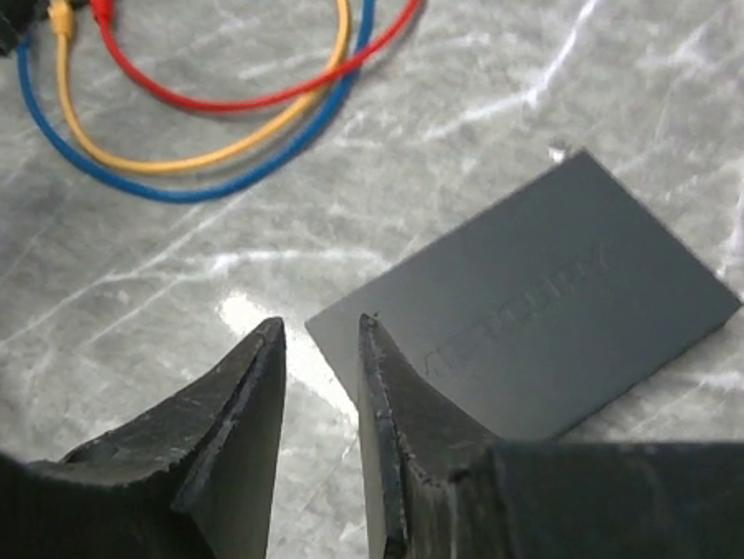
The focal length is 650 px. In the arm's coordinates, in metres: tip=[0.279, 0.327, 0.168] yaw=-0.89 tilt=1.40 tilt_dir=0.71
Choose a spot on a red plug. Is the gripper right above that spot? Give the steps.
Red plug: pixel (103, 2)
Where the gripper would land: (394, 472)
Offset right in the picture ≈ -0.184 m
Offset up in the picture ≈ 0.306 m
Picture right, in the arm's axes = (cos(yaw), sin(yaw)) = (cos(-0.89), sin(-0.89)) = (0.629, -0.777)
Picture up, in the arm's axes = (-sin(yaw), cos(yaw)) = (0.777, 0.629)
Move = offset right × picture right + offset up × picture up = -0.184 × (0.629, -0.777) + 0.306 × (0.777, 0.629) = (0.122, 0.335) m
Target = tip + move = (0.279, 0.327) + (0.122, 0.335) = (0.401, 0.662) m
Distance to move = √(0.122² + 0.335²) = 0.357 m
Lined up (within 0.02 m)? 0.357 ≥ 0.02, so no
